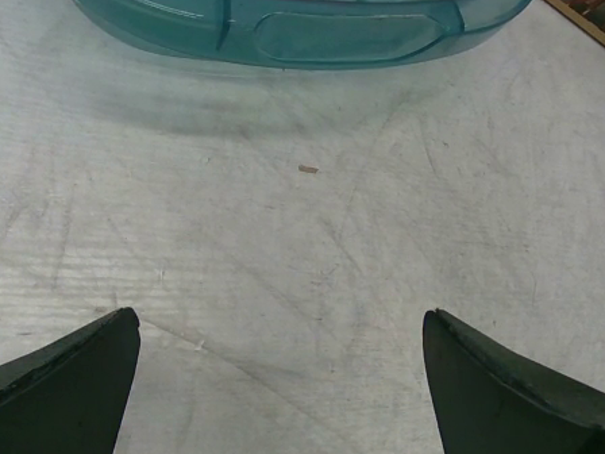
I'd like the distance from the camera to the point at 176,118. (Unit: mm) Its depth is about 259 mm.
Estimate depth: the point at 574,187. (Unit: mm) I'd estimate 350 mm.
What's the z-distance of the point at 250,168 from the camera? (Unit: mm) The depth is 268 mm.
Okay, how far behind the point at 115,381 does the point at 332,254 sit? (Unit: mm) The point at 332,254 is 146 mm farther back.
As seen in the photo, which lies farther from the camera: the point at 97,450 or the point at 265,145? I'd go with the point at 265,145.
